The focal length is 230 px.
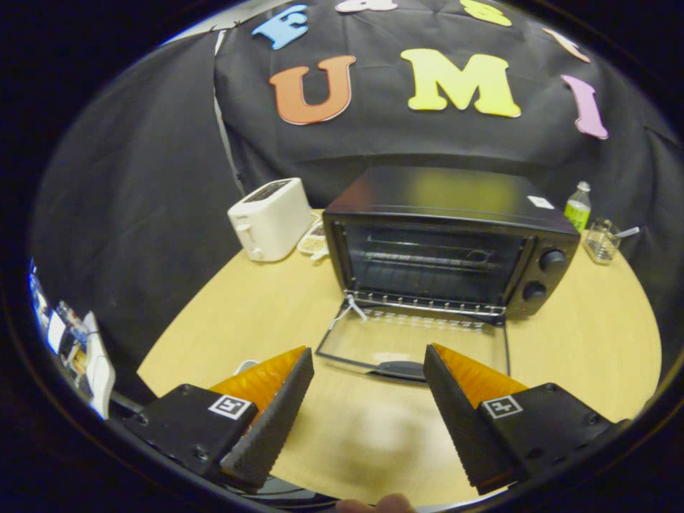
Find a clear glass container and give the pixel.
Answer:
(600, 240)

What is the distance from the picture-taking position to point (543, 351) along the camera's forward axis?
217 millimetres

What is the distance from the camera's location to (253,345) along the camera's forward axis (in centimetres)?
35.0

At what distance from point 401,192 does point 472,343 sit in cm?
28.0

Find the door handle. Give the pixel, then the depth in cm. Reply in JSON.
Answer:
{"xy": [402, 369], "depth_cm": 26.6}

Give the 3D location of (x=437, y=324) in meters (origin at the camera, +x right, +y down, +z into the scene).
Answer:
(0.149, 0.125, 0.327)

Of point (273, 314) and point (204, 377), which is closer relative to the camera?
point (204, 377)

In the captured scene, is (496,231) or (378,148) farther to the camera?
(378,148)

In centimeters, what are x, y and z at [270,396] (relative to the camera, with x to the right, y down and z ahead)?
(-3.7, 7.4, 8.4)

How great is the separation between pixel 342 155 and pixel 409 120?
0.254 metres

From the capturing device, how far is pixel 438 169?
404 millimetres

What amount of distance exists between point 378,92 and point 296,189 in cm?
44.4

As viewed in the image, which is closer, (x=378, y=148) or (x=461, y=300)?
(x=461, y=300)

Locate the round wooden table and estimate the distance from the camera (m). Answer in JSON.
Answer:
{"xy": [251, 313], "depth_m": 0.423}

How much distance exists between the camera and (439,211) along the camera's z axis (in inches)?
9.54

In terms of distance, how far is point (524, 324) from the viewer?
27.5cm

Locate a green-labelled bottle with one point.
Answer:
[577, 207]

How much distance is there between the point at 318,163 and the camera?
2.387 ft

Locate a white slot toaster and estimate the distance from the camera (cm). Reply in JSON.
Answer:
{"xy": [271, 216], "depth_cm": 47.8}

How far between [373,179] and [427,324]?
0.293m

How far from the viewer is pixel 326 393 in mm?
258

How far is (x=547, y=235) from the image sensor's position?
0.592 feet

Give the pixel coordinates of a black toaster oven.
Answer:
(452, 236)
